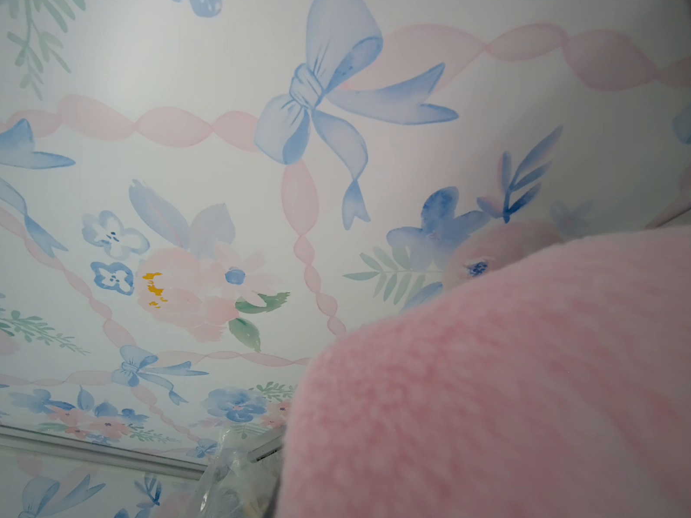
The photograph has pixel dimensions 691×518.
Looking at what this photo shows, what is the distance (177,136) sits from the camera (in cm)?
27.7

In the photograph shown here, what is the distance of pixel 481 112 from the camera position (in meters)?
0.282

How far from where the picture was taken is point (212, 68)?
9.56 inches

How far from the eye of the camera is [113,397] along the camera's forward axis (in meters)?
0.590

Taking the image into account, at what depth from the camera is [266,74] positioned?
24.8 centimetres

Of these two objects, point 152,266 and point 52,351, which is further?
point 52,351

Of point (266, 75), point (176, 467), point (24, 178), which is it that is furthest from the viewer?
point (176, 467)

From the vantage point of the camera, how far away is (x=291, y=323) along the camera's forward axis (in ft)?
1.535

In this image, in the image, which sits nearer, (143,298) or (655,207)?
(655,207)

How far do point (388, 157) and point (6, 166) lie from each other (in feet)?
1.311

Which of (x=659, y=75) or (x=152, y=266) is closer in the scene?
(x=659, y=75)

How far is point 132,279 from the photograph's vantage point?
0.393 metres

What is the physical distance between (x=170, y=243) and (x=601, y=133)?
482mm

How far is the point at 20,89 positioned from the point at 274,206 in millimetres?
241

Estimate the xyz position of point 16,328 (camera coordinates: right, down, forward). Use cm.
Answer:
(-53.6, 10.6, 44.6)

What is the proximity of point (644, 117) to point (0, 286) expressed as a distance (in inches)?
31.27

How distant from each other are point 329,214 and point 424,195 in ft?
0.359

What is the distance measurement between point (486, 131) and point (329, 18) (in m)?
0.173

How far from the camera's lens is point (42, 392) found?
1.851ft

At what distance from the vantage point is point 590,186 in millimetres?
333

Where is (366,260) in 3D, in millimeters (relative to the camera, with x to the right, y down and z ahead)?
(26, 2, 392)

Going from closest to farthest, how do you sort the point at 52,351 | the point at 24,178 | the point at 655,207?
1. the point at 24,178
2. the point at 655,207
3. the point at 52,351

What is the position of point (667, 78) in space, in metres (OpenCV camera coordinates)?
(0.279, -0.146, 0.271)
